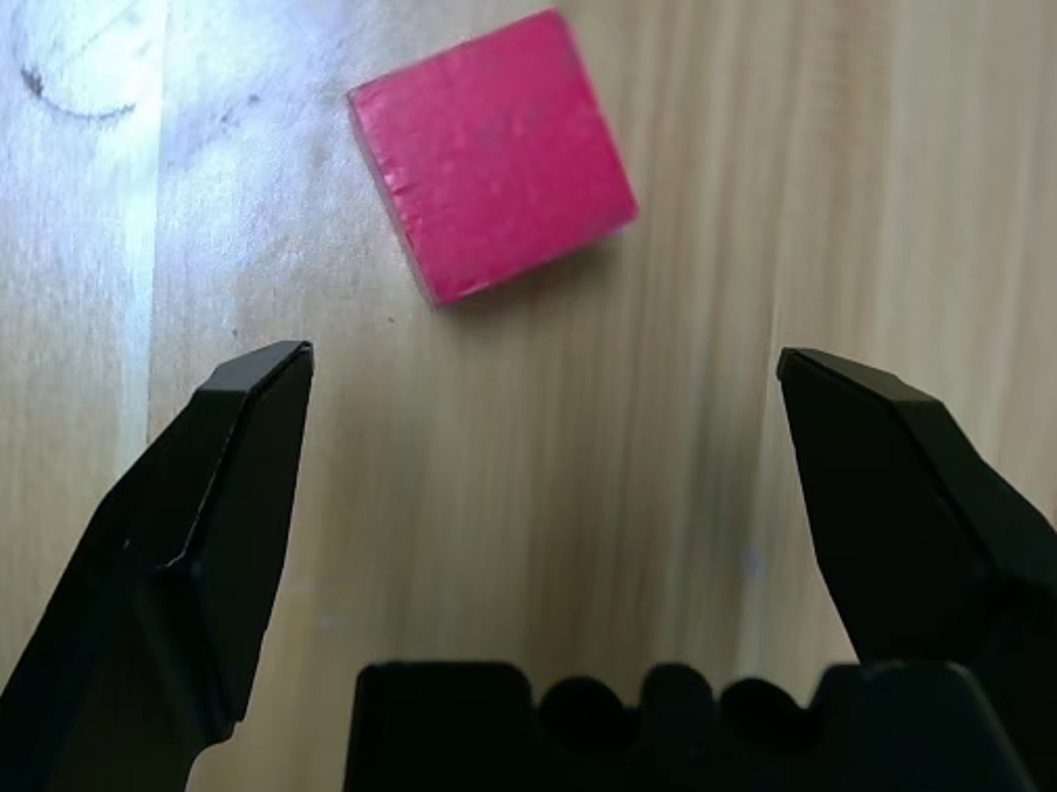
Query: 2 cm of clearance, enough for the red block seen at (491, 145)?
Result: No
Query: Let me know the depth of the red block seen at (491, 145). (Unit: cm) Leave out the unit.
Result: 14.0
